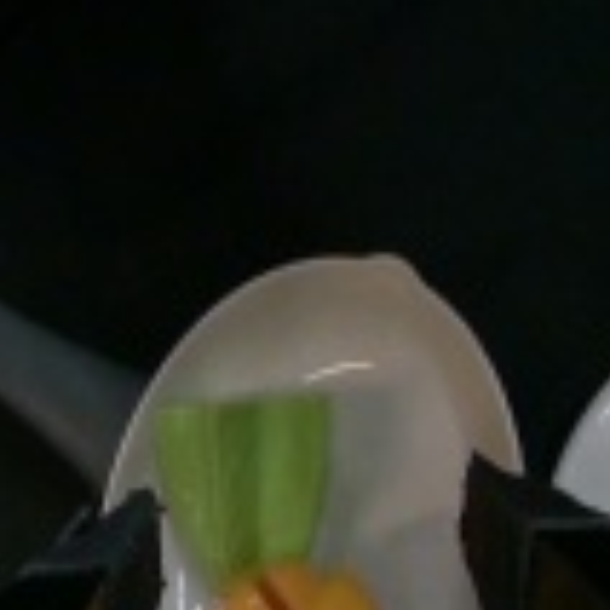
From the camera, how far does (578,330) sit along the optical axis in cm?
27.8

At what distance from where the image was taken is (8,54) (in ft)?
1.44

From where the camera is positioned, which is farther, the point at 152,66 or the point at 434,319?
the point at 152,66

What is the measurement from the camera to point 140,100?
0.39 meters

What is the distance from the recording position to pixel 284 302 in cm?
28.6

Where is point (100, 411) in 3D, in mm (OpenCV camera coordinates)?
(-71, 28, 309)

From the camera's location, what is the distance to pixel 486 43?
33.4cm

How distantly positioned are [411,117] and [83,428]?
0.14 m

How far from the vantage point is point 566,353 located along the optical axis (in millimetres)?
277

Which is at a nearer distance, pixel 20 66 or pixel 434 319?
pixel 434 319

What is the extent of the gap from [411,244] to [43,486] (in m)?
0.15

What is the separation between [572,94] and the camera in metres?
0.31

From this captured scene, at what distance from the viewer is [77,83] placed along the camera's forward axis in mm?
410

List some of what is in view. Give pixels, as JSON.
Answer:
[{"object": "plate", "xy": [394, 365]}]

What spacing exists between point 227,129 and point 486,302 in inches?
4.93

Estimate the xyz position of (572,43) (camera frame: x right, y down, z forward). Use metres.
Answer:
(0.091, -0.067, 0.320)

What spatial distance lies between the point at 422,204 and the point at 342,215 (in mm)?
29
